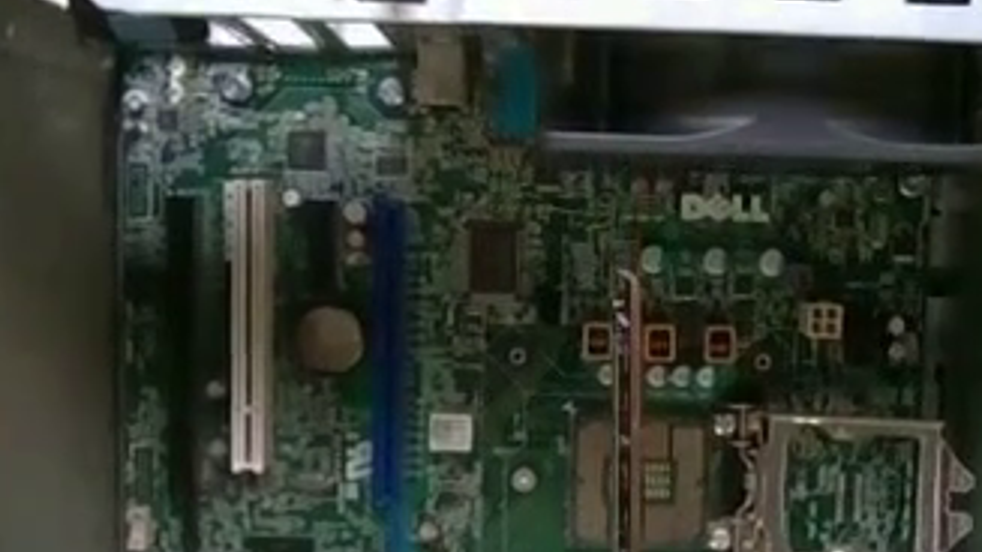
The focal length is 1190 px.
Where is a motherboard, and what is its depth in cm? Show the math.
Location: (370, 274)
Opposite edges: (125, 418), (933, 412)
Size in pixels = √((933 − 125)² + (418 − 412)²) = 808 px
Physical size ≈ 24.8 cm
Distance = focal length × physical size ÷ size in pixels = 1190 × 24.8 ÷ 808 = 36.5 cm
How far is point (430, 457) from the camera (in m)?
0.366
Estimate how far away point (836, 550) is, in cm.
35.6
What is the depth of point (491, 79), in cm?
34.1
